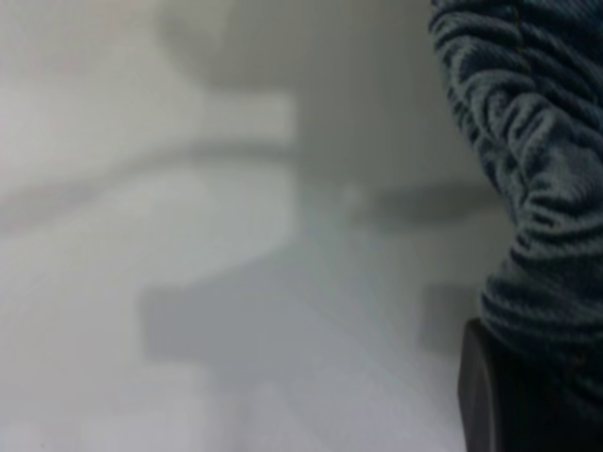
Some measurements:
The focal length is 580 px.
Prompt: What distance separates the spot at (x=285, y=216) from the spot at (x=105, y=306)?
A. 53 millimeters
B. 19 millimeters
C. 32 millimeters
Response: A.

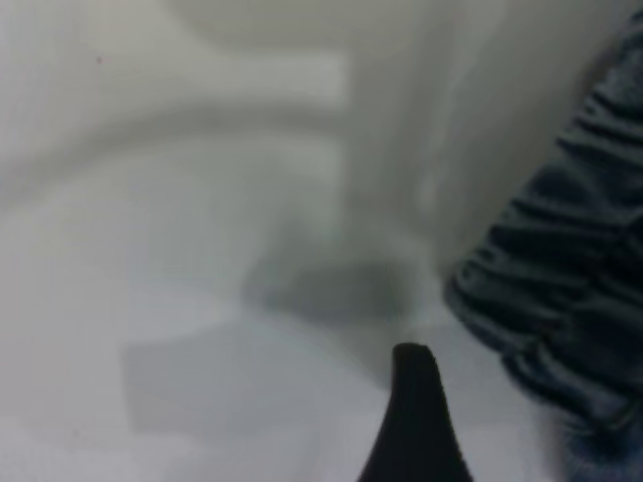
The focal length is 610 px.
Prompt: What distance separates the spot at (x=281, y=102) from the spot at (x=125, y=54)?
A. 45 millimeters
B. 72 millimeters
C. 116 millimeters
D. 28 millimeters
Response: D.

